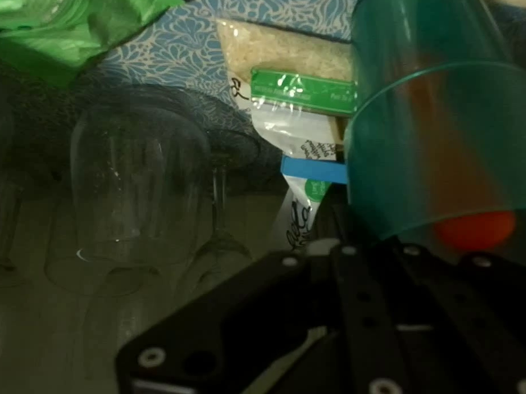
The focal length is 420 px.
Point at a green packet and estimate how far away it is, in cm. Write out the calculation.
Pixel: (324, 96)
Edges: (300, 106), (305, 75)
Span in pixels = sqrt((305 - 300)**2 + (106 - 75)**2) = 31 px
True span ~ 1.8 cm
Depth = focal length * true span / span in pixels = 420 * 1.8 / 31 = 24.4 cm
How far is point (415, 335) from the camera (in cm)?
9.5
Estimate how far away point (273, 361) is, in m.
0.116
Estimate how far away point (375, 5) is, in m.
0.192
